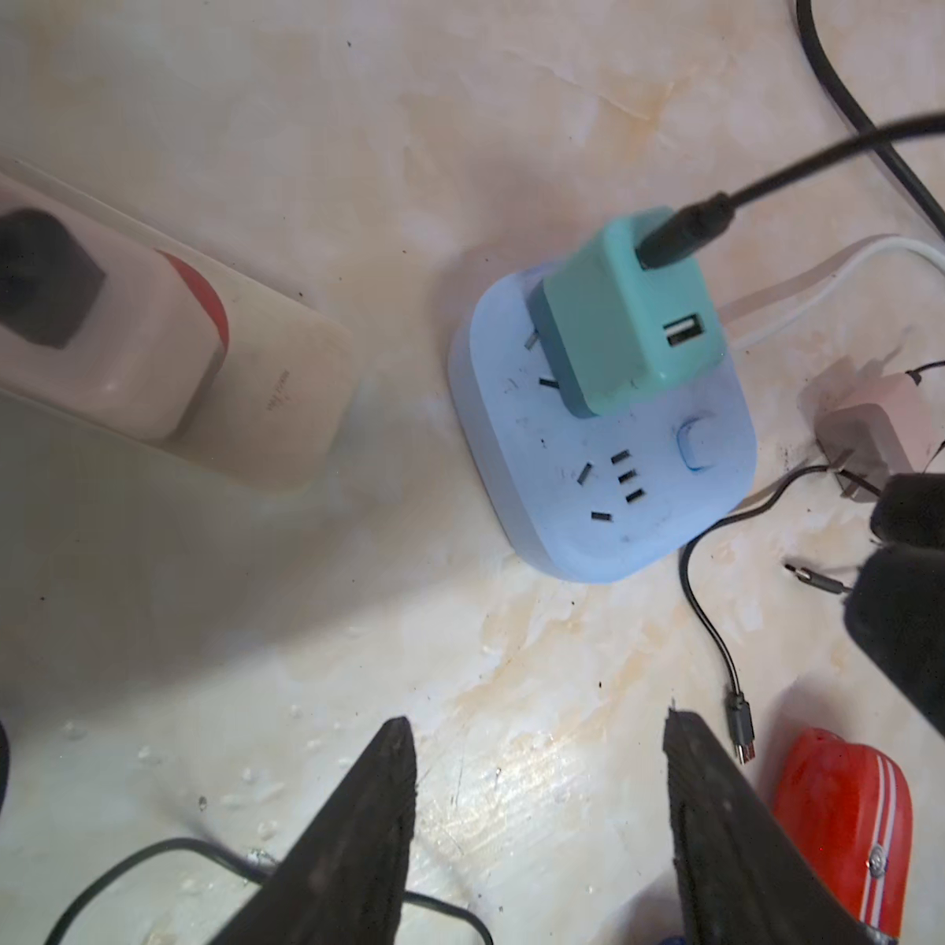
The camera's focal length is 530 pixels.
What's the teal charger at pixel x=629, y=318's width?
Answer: Roughly 4.9 cm
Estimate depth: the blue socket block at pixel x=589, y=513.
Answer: Roughly 16.3 cm
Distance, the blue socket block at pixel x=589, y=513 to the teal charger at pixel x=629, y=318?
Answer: Roughly 6.2 cm
